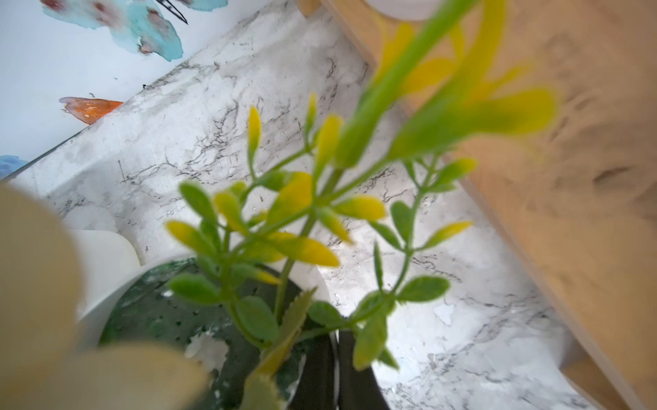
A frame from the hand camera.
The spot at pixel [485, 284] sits 7.0 in from the camera.
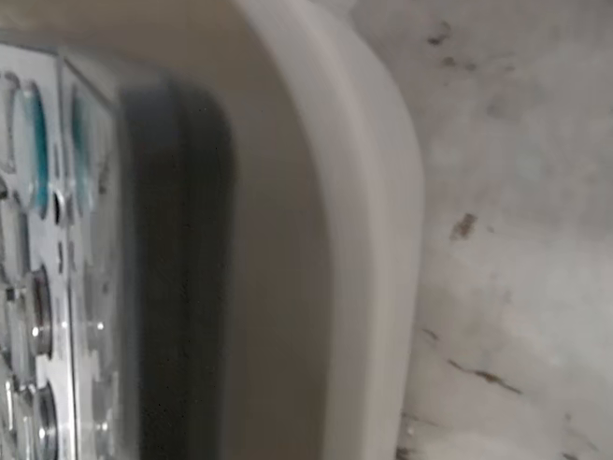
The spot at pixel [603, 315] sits 5.3 in from the camera.
